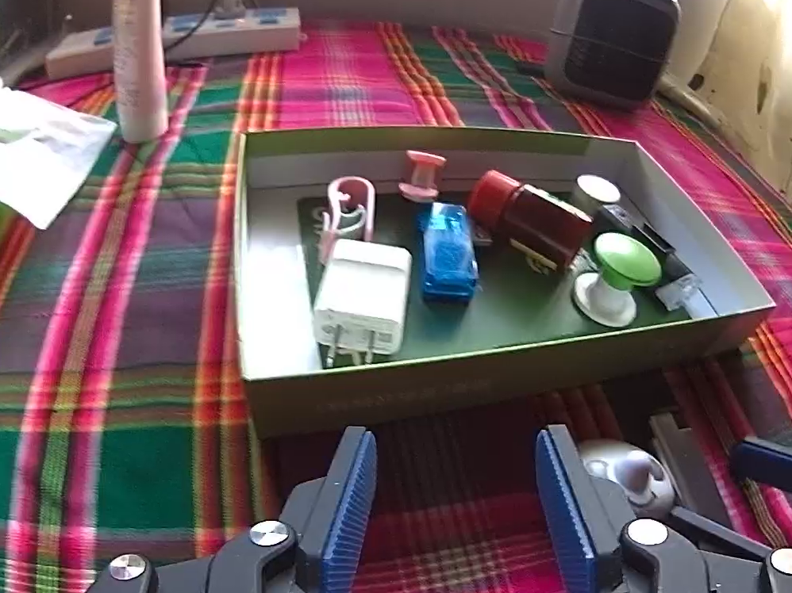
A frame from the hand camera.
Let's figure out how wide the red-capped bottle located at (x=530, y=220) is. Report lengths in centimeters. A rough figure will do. 3 cm.
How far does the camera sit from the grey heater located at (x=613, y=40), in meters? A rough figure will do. 0.38 m.
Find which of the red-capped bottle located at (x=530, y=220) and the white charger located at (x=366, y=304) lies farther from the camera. The red-capped bottle.
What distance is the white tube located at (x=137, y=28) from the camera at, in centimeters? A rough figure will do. 20 cm.
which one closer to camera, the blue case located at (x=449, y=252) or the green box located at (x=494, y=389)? The green box.
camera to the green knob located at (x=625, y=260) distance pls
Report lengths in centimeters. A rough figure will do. 21 cm.
